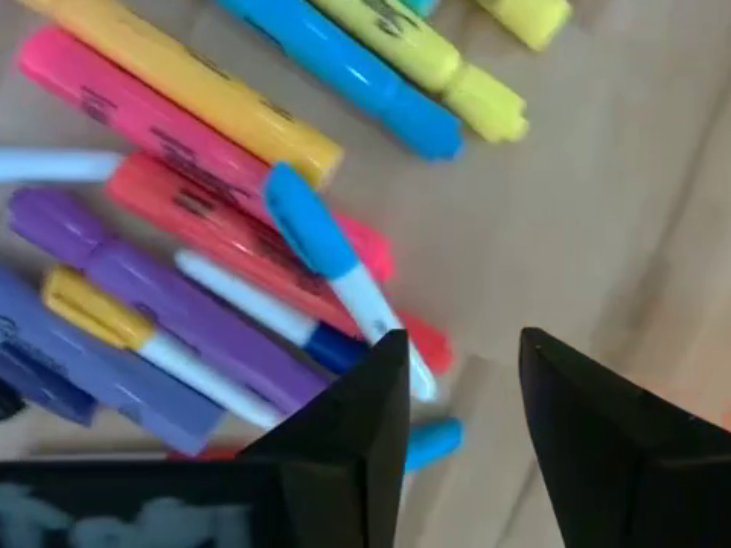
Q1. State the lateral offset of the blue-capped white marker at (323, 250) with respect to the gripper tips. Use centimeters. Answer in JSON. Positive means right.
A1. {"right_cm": -4.1}

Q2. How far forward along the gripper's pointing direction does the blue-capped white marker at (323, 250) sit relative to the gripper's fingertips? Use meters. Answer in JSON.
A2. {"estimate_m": 0.043}

